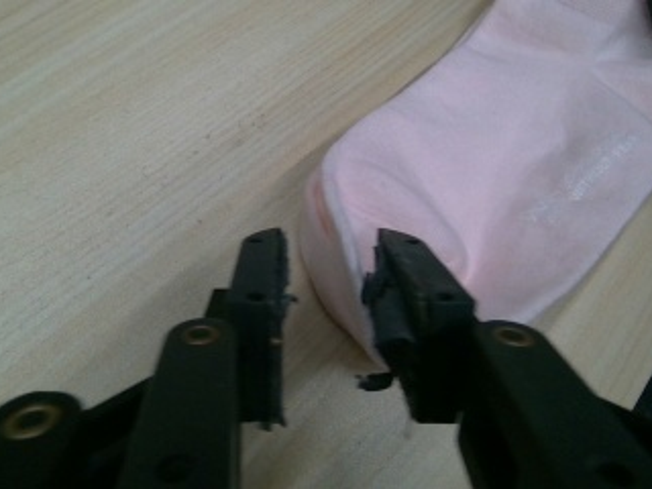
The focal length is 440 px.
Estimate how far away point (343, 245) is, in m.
0.096
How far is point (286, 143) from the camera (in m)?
0.145
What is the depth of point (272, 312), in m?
0.077
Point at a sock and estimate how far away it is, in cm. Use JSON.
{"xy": [512, 184], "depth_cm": 13.9}
